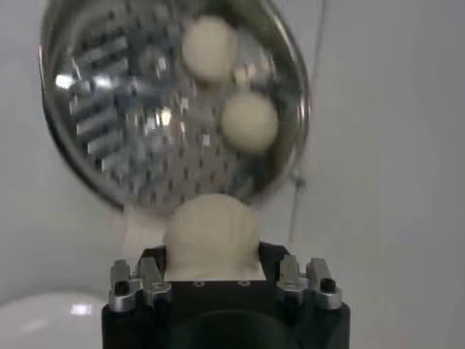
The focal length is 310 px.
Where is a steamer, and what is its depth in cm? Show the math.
Position in the image: (113, 143)
Edges: (44, 108), (309, 108)
Apparent size = 309 − 44 = 265 px
Physical size ≈ 29.1 cm
Depth = focal length × physical size / apparent size = 310 × 29.1 / 265 = 34.0 cm
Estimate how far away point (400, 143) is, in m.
0.470
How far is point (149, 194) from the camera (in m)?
0.361
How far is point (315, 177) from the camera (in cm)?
60.9
